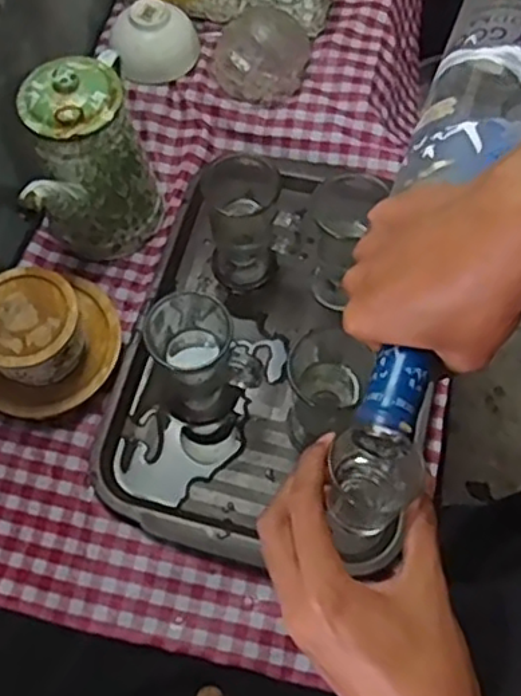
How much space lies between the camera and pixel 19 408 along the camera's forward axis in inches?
28.89

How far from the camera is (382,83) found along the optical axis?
911 millimetres

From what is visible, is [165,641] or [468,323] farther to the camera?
[165,641]

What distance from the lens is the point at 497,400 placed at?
1.57 m

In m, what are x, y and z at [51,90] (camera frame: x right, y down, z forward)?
(-0.189, -0.233, 0.672)

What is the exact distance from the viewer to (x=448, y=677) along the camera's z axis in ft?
1.12

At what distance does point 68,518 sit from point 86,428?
0.282 ft

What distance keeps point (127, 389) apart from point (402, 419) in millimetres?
458

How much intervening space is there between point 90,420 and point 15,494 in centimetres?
9.9

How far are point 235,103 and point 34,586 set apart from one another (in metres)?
0.57

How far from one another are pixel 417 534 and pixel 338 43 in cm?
71.2

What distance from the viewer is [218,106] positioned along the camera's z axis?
0.89 meters

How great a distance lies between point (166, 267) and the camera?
83.3 centimetres

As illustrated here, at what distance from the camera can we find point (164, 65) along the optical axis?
0.89 metres

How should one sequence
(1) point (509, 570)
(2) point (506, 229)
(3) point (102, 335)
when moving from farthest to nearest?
(3) point (102, 335) > (1) point (509, 570) > (2) point (506, 229)

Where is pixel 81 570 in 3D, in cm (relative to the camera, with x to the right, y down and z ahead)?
(-16.5, 20.3, 71.1)

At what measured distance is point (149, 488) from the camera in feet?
2.87

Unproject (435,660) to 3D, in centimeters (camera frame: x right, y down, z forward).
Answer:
(7.6, 13.5, 34.4)

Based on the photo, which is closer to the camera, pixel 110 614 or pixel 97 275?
pixel 110 614

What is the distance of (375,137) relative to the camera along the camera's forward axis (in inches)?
34.59

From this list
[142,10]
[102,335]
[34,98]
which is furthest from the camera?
[142,10]

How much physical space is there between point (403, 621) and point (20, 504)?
1.612 feet

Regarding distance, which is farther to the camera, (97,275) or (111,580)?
(97,275)
